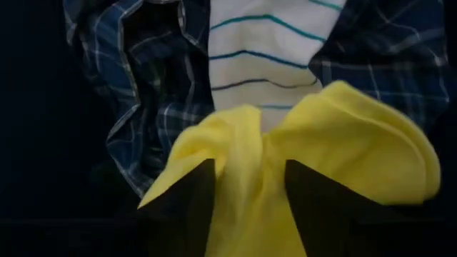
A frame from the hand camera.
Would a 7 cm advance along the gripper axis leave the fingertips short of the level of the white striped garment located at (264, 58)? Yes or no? No.
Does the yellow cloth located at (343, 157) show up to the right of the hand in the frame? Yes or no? Yes.
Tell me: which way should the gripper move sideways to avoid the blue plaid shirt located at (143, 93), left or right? Right.
